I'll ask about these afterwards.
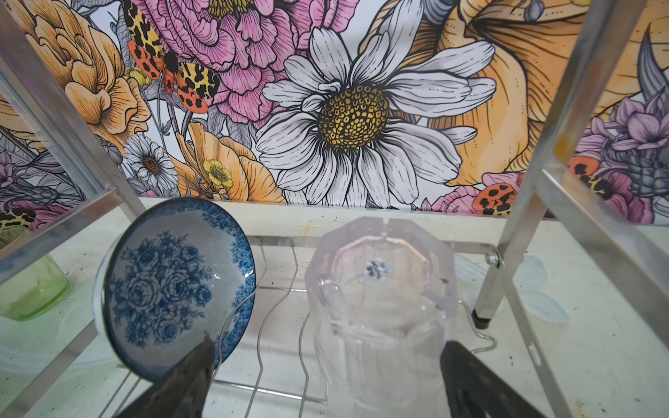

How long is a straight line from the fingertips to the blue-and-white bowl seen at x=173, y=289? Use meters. 0.164 metres
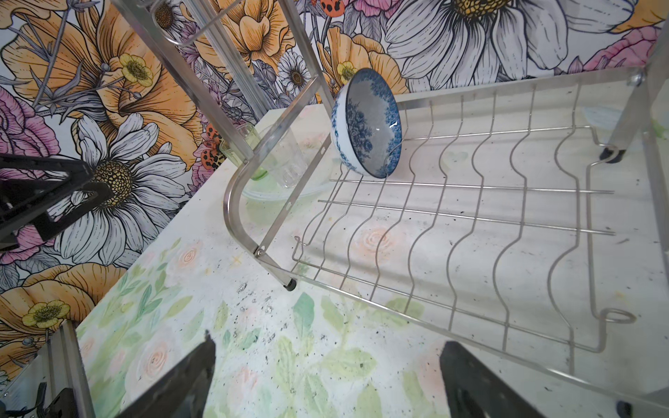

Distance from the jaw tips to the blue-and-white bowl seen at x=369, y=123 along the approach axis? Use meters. 0.286 metres
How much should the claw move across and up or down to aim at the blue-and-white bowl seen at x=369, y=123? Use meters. Right by 0.062 metres, up by 0.054 metres
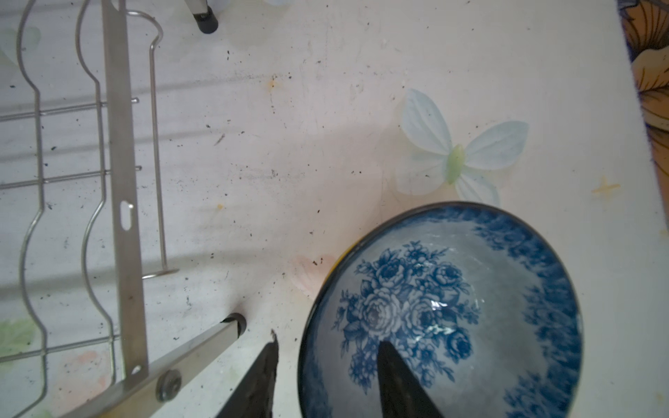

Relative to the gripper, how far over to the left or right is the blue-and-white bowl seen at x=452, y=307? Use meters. Right by 0.075 metres
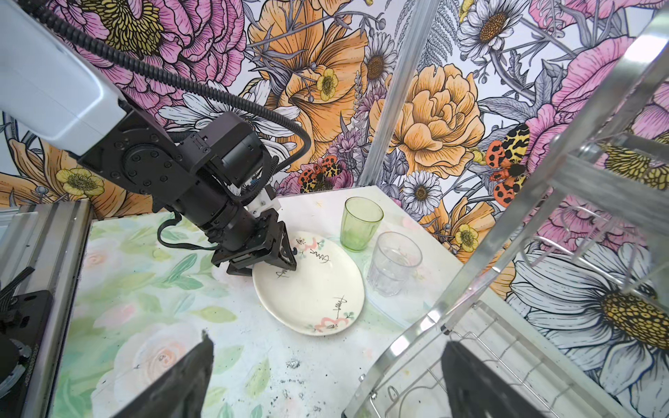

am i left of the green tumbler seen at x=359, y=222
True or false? True
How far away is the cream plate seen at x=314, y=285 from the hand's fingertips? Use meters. 0.335 metres
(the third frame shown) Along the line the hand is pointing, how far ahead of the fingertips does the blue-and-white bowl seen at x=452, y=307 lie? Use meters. 0.040 metres
